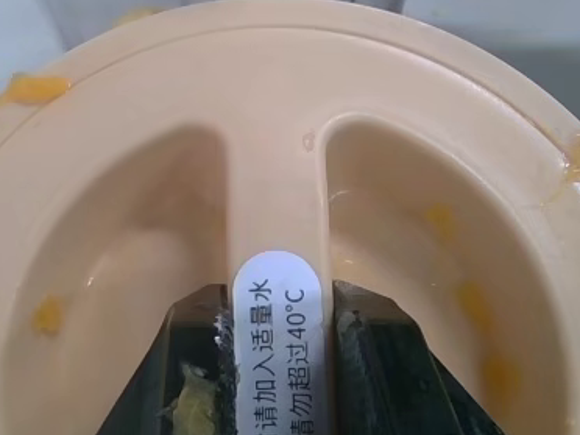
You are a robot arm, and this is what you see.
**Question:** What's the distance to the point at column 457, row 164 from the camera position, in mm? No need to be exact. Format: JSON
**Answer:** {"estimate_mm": 111}

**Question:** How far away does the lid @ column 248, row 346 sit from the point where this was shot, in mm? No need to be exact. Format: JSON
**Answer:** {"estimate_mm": 86}

